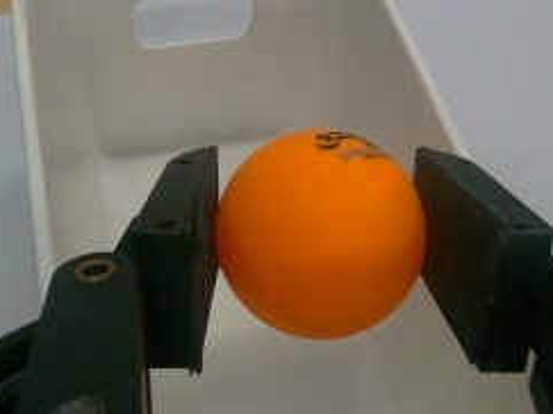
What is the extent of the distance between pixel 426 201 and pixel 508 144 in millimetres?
175

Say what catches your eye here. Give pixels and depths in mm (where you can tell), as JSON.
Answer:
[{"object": "white bin", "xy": [62, 80]}, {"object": "orange ball", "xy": [319, 235], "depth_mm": 84}]

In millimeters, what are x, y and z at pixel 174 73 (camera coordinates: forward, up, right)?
(179, 49, -38)

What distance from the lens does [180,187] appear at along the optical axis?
87 mm

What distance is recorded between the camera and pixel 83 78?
16.5 cm

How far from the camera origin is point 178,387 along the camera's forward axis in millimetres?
179

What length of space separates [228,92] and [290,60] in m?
0.03

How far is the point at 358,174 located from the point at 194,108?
12.3 centimetres

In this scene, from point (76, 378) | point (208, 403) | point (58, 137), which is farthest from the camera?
point (208, 403)

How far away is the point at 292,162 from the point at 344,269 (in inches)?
0.83

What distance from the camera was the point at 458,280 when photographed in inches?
3.34

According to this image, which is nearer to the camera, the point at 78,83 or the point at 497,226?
the point at 497,226

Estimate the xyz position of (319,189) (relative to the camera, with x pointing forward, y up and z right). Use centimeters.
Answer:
(8.6, 0.3, 0.7)

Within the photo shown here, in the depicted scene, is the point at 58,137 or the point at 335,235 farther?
the point at 58,137

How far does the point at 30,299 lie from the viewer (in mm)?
186

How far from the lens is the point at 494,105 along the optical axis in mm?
255

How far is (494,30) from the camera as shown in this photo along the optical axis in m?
0.28

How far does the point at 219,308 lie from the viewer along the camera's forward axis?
192 millimetres
